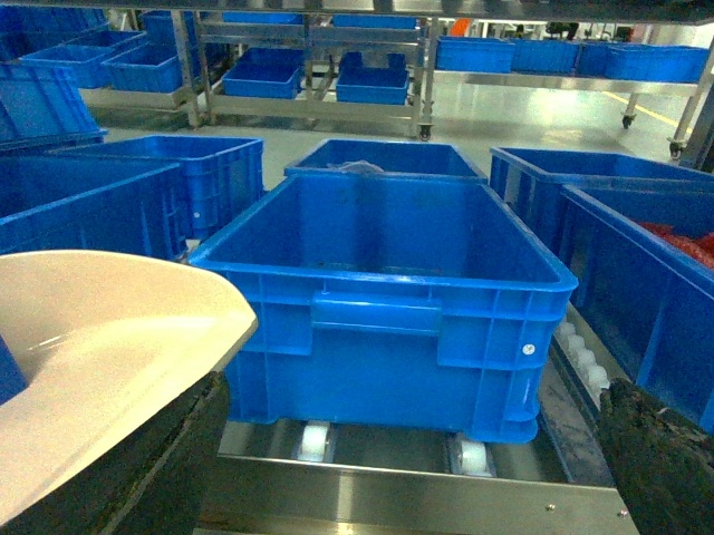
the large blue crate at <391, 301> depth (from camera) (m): 0.35
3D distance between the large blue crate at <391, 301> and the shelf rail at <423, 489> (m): 0.15
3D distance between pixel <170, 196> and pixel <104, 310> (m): 0.53
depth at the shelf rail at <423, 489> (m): 0.36
